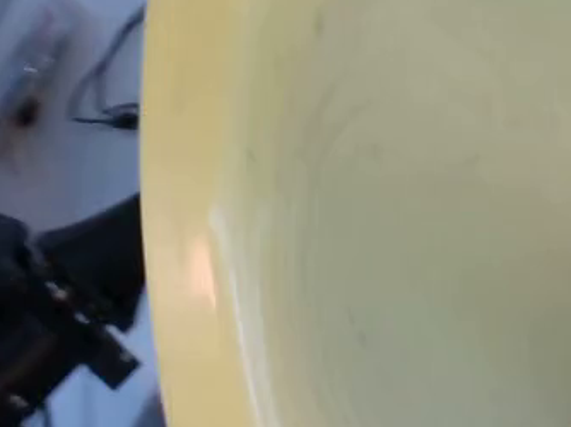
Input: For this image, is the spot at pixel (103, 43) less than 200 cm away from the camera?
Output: yep
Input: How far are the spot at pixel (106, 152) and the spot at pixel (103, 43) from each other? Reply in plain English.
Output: Straight-line distance, the spot at pixel (106, 152) to the spot at pixel (103, 43): 12.1 cm.
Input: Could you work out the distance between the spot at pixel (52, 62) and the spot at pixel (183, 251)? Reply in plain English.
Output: The spot at pixel (52, 62) and the spot at pixel (183, 251) sit about 73.2 cm from each other.
